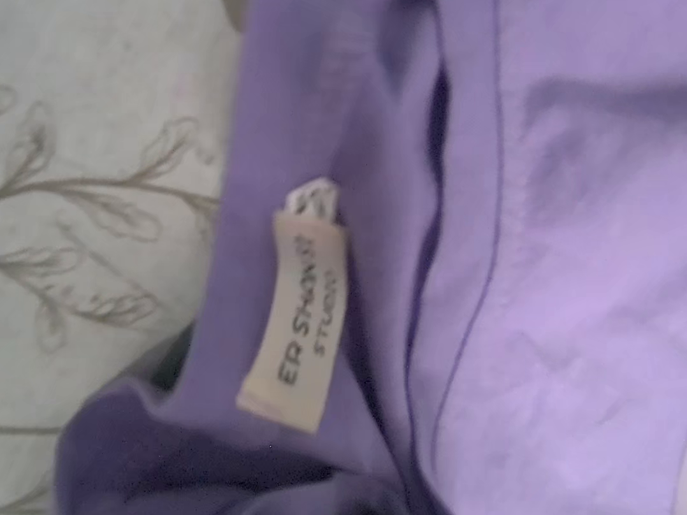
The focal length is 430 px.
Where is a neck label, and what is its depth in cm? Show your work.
Location: (295, 319)
Edge pixels: (273, 296), (345, 312)
Size in pixels = √((345 − 273)² + (312 − 296)²) = 74 px
Physical size ≈ 1.5 cm
Depth = focal length × physical size ÷ size in pixels = 430 × 1.5 ÷ 74 = 8.7 cm
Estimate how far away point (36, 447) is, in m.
0.08
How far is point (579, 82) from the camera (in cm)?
8.8
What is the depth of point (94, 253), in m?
0.08
